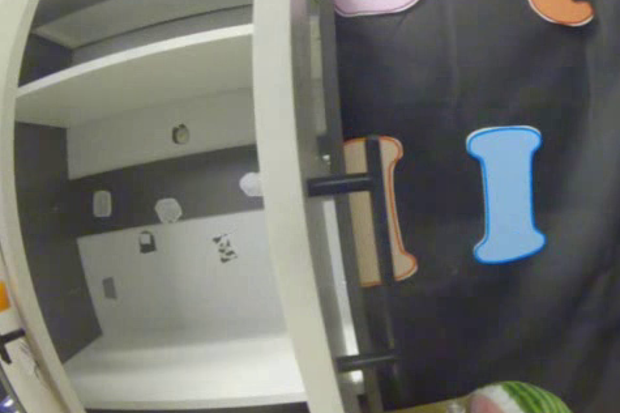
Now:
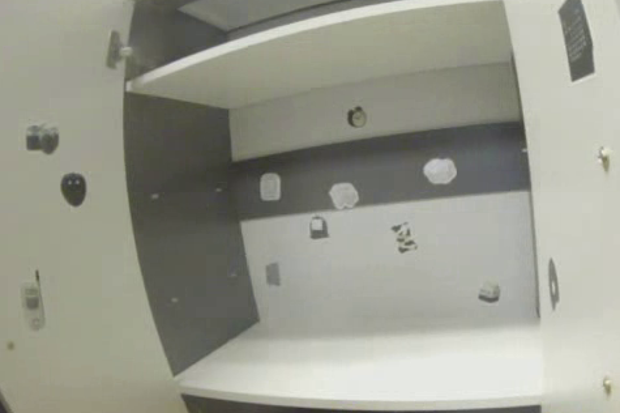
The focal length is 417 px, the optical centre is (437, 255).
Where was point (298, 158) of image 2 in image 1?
[127, 175]
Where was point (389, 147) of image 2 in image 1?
[209, 162]
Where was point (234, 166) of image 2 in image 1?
[69, 184]
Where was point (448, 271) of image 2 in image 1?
[265, 277]
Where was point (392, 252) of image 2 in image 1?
[215, 263]
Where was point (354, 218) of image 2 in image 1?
[178, 232]
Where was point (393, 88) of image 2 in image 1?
[213, 105]
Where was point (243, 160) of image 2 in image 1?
[78, 178]
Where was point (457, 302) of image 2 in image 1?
[277, 308]
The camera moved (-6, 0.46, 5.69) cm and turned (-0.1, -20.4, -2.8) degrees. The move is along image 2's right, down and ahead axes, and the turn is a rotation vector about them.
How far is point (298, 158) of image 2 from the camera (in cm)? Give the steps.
Match in image 1: (127, 175)
Lens distortion: too large to triangulate
Depth by eye: about 61.6 cm
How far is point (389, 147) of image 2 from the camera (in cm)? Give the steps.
Match in image 1: (209, 162)
Lens distortion: too large to triangulate
Depth by eye: about 60.2 cm
